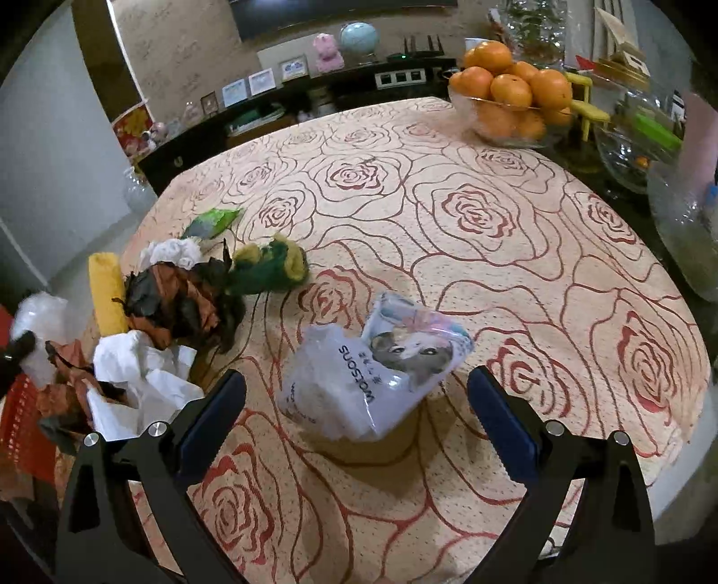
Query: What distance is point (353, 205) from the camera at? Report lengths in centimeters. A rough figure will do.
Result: 25 centimeters
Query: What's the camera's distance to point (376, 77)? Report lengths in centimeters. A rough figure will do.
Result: 96 centimeters
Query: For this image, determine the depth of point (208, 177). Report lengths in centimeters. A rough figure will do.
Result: 43 centimeters
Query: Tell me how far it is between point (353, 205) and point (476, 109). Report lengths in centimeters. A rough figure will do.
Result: 20 centimeters
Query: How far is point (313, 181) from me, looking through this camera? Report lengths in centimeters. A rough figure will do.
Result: 30 centimeters
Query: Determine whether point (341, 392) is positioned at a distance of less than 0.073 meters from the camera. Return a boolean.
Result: false
